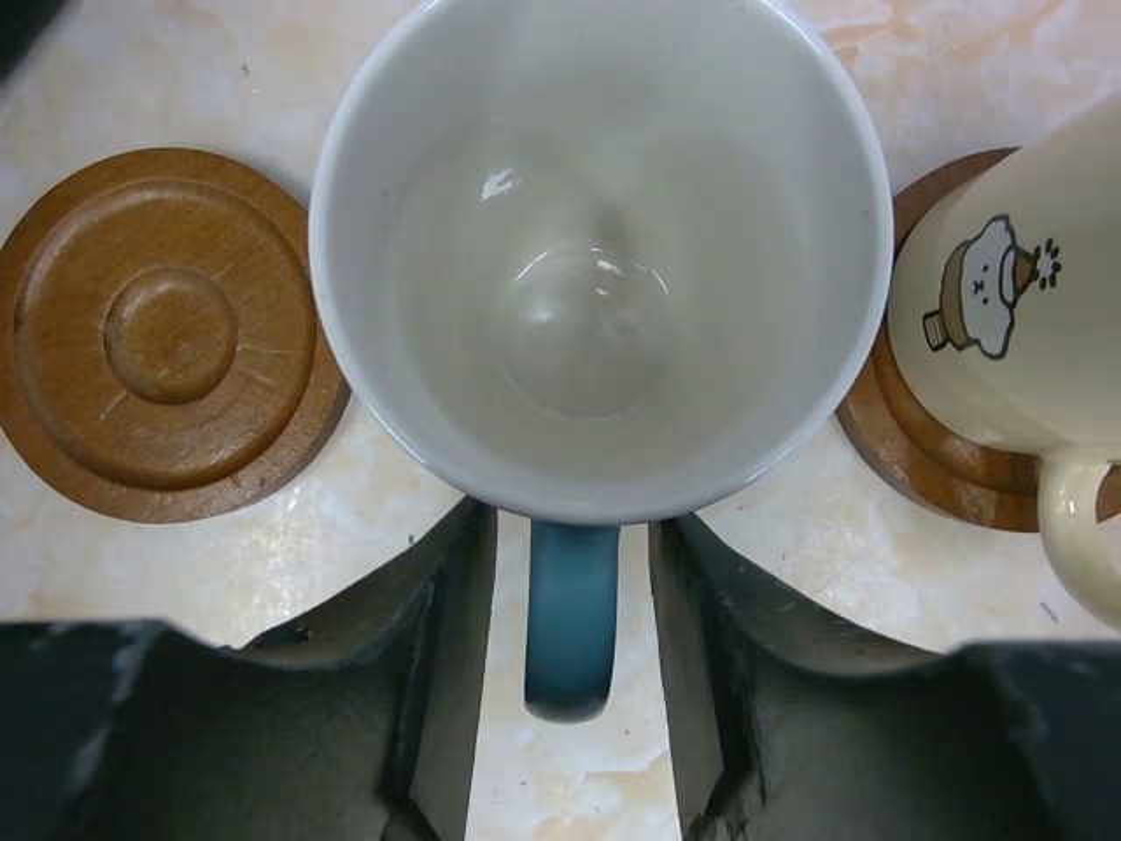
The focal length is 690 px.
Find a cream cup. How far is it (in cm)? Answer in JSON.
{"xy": [1008, 298], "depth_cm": 13.6}
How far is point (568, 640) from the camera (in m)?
0.102
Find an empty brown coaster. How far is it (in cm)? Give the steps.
Pixel: (167, 335)
Opposite edges: (115, 157), (200, 517)
Size in the image = sqrt((200 - 115)^2 + (517 - 157)^2) = 370 px
Actual size ≈ 10.9 cm
Depth = focal length * actual size / size in the image = 690 * 10.9 / 370 = 20.3 cm
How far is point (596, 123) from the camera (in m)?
0.124
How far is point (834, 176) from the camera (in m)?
0.100
